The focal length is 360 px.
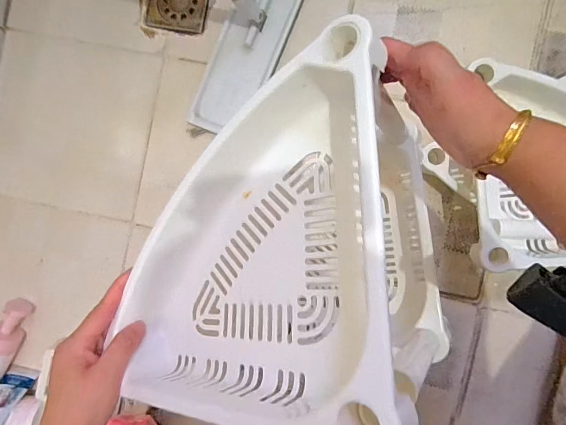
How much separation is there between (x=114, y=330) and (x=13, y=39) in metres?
0.636

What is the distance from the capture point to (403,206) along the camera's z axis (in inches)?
19.25

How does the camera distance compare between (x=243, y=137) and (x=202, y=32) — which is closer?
(x=243, y=137)

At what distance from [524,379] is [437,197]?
0.326m

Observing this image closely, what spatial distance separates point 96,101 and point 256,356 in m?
0.548

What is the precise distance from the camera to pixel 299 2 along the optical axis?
603 millimetres

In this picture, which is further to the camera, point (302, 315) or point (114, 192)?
point (114, 192)

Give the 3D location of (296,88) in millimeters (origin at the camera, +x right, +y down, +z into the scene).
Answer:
(10, -99, 290)

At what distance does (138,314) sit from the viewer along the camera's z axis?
0.345 m

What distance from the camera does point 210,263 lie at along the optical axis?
1.170ft

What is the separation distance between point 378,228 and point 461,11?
1.827ft

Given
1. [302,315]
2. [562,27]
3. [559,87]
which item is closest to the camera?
[302,315]

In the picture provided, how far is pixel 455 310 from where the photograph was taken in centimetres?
61.1

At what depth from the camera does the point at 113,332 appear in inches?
13.18

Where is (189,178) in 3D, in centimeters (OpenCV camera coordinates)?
(-8.4, -3.0, 31.9)

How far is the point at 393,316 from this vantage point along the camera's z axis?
47.0 cm

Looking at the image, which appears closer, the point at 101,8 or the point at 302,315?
the point at 302,315

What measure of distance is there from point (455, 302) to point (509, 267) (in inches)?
5.51

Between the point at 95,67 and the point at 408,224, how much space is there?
578 mm

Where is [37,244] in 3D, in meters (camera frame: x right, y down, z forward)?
(-0.453, 0.058, 0.647)

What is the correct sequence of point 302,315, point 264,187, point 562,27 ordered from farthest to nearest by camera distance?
point 562,27, point 264,187, point 302,315

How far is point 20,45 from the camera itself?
65.4cm

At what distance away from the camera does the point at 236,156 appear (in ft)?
1.048
